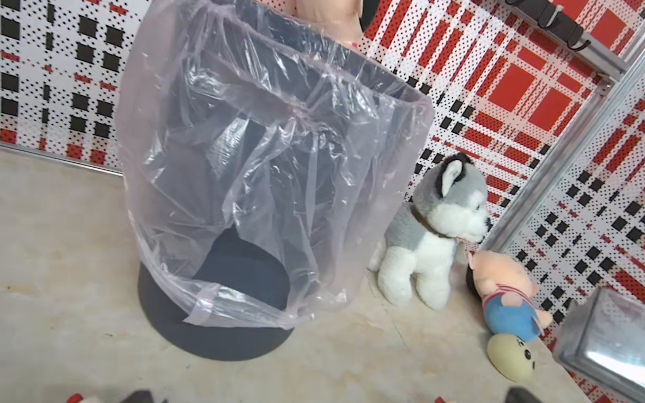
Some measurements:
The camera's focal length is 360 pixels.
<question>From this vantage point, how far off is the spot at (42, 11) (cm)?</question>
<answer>45.4 cm.</answer>
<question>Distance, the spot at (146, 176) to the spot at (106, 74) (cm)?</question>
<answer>They're about 35.8 cm apart.</answer>
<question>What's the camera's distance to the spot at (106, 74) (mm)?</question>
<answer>Roughly 514 mm.</answer>
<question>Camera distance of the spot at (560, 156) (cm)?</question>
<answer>Estimated at 77.9 cm.</answer>
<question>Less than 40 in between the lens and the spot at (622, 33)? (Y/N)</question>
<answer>Y</answer>
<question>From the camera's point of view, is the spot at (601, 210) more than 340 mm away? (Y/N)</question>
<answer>Y</answer>
